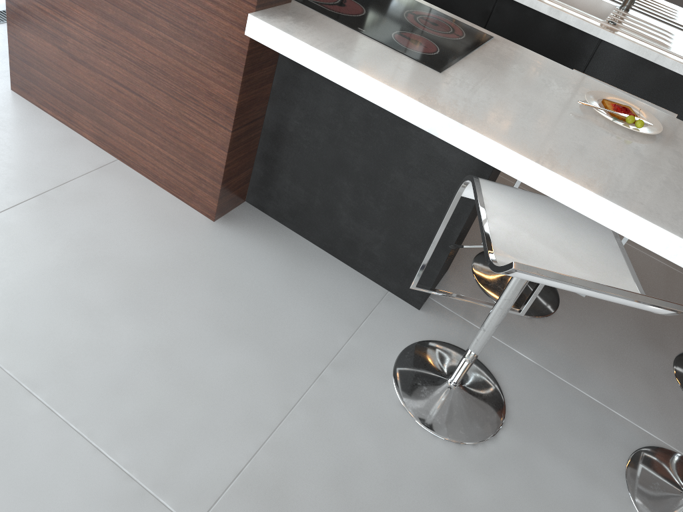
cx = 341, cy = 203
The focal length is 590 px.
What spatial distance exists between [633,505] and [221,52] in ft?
5.61

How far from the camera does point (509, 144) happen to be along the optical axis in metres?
1.39

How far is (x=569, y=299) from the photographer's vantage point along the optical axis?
7.38 feet

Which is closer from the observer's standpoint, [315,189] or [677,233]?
[677,233]

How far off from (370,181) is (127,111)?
876mm

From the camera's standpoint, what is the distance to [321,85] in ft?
5.90

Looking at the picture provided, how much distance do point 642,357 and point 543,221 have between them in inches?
41.6

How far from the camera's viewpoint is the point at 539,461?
5.37ft

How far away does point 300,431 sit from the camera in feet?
4.95

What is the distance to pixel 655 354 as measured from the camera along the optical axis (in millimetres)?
2137

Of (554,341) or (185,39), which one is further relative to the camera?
(554,341)

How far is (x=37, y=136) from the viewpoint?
2133mm

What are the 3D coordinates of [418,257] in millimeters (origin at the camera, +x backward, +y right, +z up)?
(-1886, 247, -174)

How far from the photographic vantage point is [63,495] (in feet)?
4.07

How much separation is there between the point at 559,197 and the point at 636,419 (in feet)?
3.16

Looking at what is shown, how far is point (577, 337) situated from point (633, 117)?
836 mm

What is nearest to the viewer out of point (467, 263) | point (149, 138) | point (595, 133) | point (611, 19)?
point (595, 133)

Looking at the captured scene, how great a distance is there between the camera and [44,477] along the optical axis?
49.5 inches

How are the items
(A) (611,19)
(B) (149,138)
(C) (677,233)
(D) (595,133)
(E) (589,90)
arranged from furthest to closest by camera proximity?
(A) (611,19) > (B) (149,138) > (E) (589,90) > (D) (595,133) > (C) (677,233)

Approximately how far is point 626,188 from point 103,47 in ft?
5.37

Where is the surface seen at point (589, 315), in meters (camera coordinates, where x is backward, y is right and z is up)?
(-2.21, 0.93, -0.42)

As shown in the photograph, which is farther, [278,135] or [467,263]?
[467,263]

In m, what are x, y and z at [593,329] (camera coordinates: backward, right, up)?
(-2.15, 0.92, -0.46)
